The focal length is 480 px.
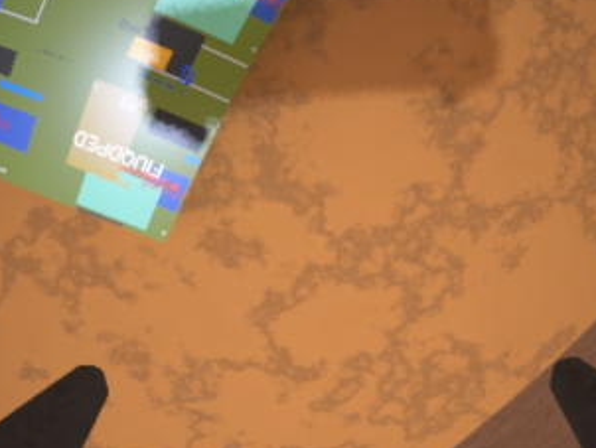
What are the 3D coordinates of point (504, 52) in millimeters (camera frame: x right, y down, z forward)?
(108, -95, 231)

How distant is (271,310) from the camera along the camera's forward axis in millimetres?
286

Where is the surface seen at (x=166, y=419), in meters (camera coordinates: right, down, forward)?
(-0.097, 0.139, 0.317)

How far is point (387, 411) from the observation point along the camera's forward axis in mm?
343

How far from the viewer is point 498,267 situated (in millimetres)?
294

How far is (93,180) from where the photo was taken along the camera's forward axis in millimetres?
210

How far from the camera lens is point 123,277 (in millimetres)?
262

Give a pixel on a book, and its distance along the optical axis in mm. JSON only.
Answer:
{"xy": [131, 0], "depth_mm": 178}

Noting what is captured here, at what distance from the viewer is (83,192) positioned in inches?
8.35

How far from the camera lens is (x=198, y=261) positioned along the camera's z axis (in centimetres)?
26.5

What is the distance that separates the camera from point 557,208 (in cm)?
27.9
